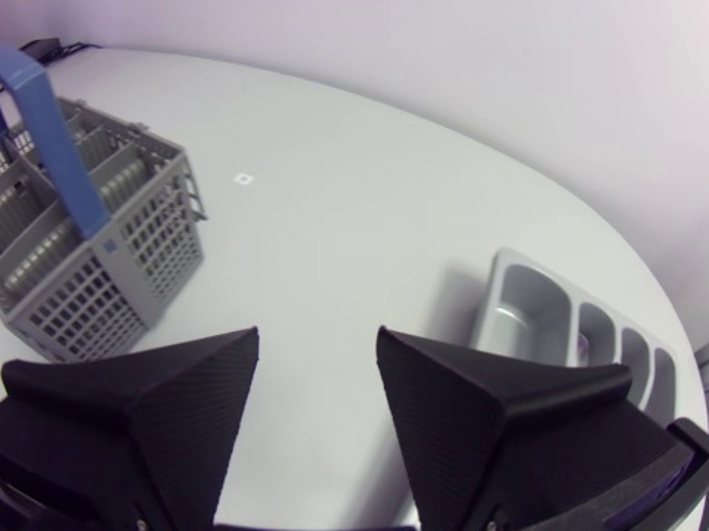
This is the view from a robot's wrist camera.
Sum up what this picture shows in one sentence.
It shows a pale table holding a grey lattice basket with a blue handle and a grey divided tray, seen past dark gripper fingers.
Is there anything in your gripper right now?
No, my gripper is open and doesn't appear to be holding anything.
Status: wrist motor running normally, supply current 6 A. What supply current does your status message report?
6 A
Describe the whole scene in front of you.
I'm looking down at a pale table with a rounded edge, next to a plain light wall. A grey plastic basket with a blue handle is on the left, and a grey tray with several compartments is on the right. The two dark fingers of my gripper show at the bottom of the view.
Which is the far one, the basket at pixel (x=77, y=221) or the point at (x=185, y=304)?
the point at (x=185, y=304)
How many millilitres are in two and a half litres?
2,500 millilitres
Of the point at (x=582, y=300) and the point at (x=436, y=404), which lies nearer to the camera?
the point at (x=436, y=404)
